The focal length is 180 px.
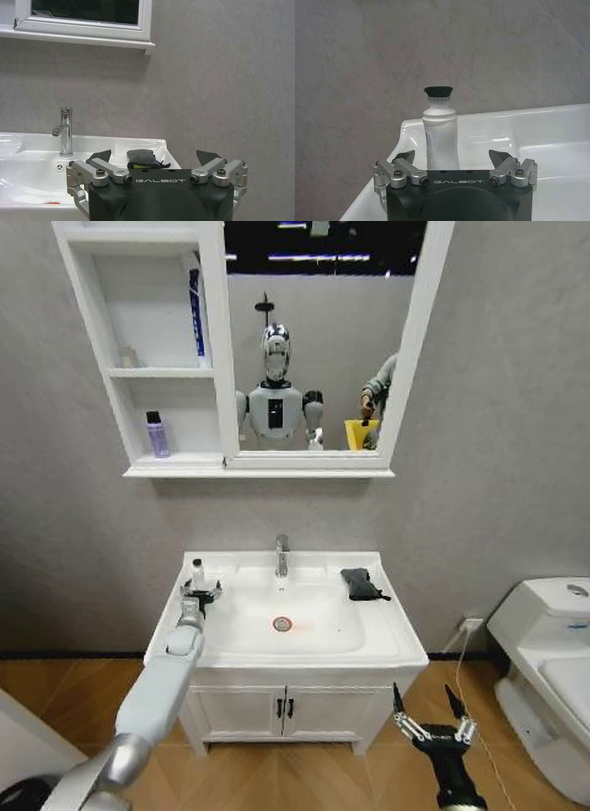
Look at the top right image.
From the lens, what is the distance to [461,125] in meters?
0.342

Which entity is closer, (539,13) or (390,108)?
(539,13)

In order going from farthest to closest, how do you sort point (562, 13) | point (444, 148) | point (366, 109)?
point (366, 109) > point (562, 13) > point (444, 148)

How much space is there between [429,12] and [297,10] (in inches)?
9.95

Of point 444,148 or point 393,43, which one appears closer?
point 444,148

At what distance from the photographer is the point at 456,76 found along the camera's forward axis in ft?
1.128

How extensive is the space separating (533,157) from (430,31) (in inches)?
11.24

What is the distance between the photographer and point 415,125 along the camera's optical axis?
350mm

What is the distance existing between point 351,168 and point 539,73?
1.496ft

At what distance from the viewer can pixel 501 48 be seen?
325mm

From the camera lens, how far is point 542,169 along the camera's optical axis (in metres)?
0.277

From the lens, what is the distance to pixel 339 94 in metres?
0.378

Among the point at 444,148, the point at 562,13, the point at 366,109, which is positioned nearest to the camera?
the point at 444,148

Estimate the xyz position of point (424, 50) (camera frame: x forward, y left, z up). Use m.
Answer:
(0.337, 0.035, 0.117)

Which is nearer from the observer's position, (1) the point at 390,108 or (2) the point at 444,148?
(2) the point at 444,148

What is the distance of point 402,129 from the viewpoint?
345 mm

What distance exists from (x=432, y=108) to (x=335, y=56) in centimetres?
28.5

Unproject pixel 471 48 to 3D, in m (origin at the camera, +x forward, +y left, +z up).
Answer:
(0.329, -0.051, 0.117)

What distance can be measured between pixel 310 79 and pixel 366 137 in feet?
0.553

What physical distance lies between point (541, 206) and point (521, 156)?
0.275 feet

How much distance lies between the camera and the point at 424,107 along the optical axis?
366mm

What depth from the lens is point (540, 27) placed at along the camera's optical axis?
31.2 centimetres

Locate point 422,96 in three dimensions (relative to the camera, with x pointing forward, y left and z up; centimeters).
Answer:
(36.1, 4.1, 3.2)
